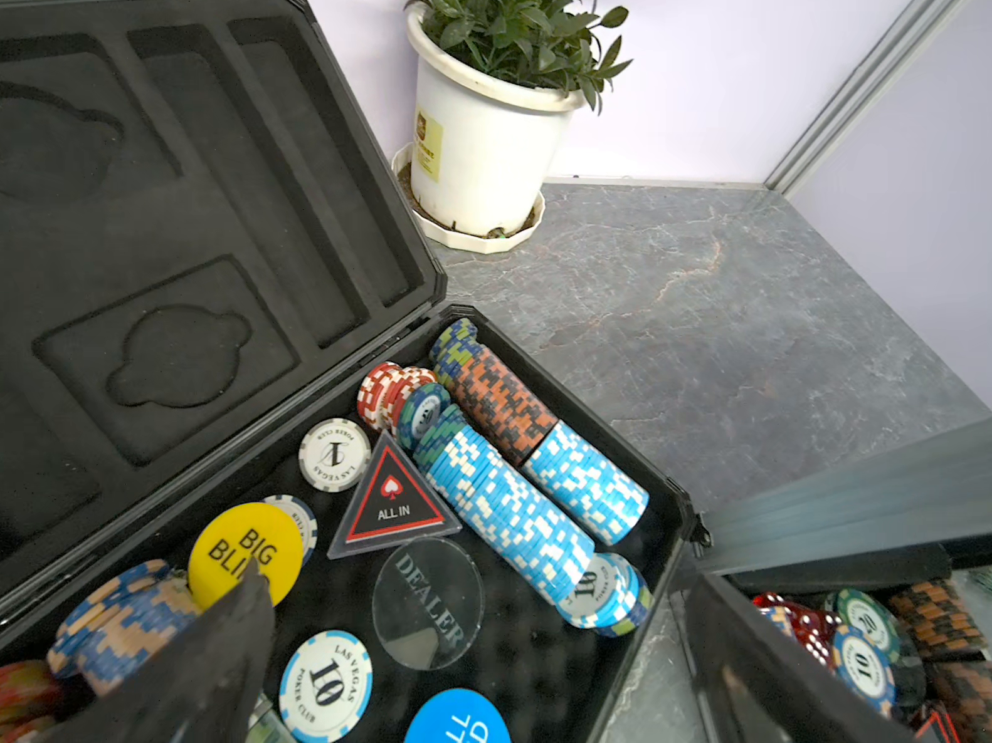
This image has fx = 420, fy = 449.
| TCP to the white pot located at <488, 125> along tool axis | 0.32 meters |
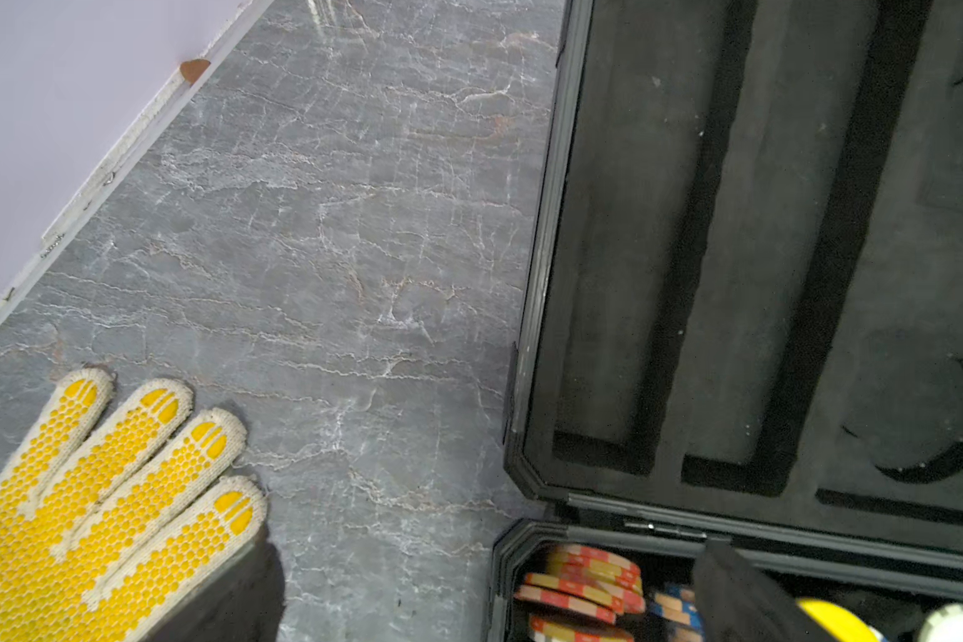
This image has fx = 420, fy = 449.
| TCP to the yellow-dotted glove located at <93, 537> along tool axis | 0.07 meters |
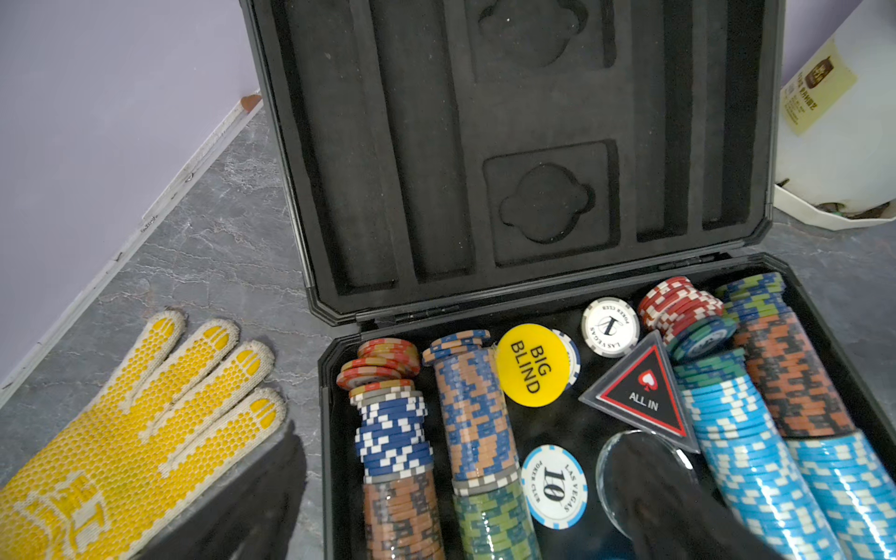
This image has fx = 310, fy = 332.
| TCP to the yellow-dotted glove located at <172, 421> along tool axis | 0.09 meters |
